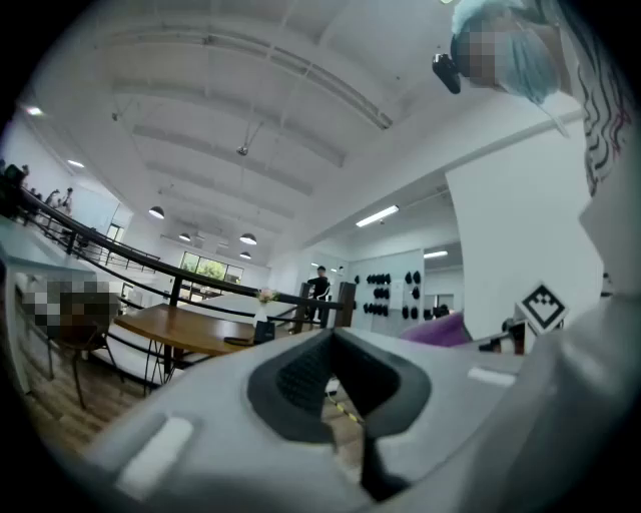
Input: Next: depth of point column 325, row 235 minus depth of the telephone at column 263, row 330. Use metres.
Output: 2.09 meters
Input: Next: depth of point column 453, row 275 minus depth of point column 336, row 161. Use metres.
Output: 2.37 meters
Input: Next: depth of point column 307, row 190 minus depth of point column 204, row 283. Use metres.
Output: 3.11 meters
